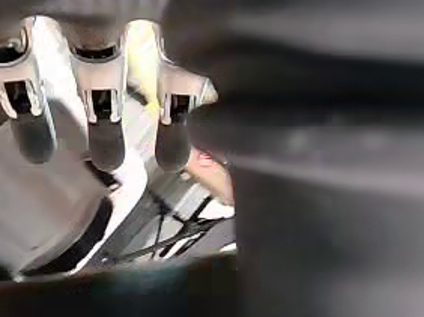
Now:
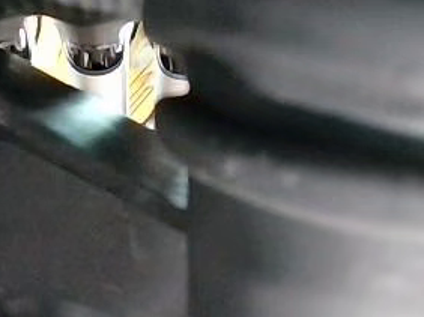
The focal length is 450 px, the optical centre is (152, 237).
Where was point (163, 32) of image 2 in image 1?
on the gripper
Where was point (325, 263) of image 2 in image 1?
moved
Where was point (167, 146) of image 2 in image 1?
on the gripper
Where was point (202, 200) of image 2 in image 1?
on the gripper
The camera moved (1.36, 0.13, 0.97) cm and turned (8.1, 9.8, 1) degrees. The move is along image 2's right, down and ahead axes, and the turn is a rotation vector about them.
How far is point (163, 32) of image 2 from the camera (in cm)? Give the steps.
Match in image 1: it moves with the camera, so can't triangulate
Estimated depth ≈ 6.0 cm
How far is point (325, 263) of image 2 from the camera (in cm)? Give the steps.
Match in image 1: it moved, so can't triangulate
Estimated depth ≈ 6.2 cm
